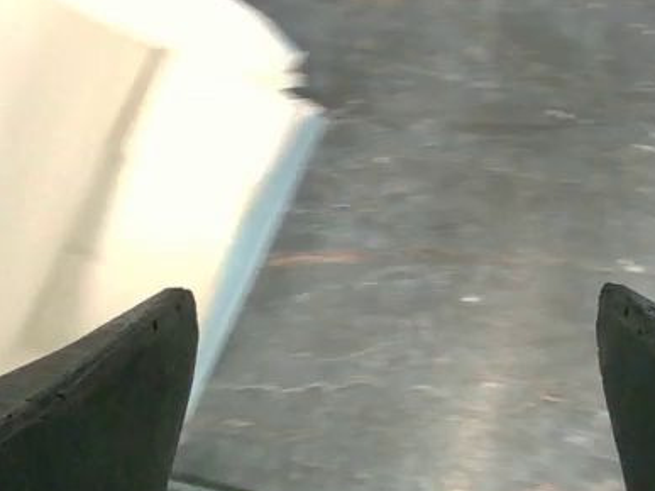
Query: What depth does the camera see pixel (422, 471) at?
Result: roughly 0.486 metres
Query: How far would I have to move to get from pixel (71, 273) to pixel (146, 376) in a straight line?
Result: roughly 0.369 metres
Query: Need to know if pixel (393, 224) is further from the camera than pixel (146, 376).
Result: yes
Query: How far do you reckon pixel (56, 246) is from pixel (474, 412)?
Result: roughly 0.285 metres
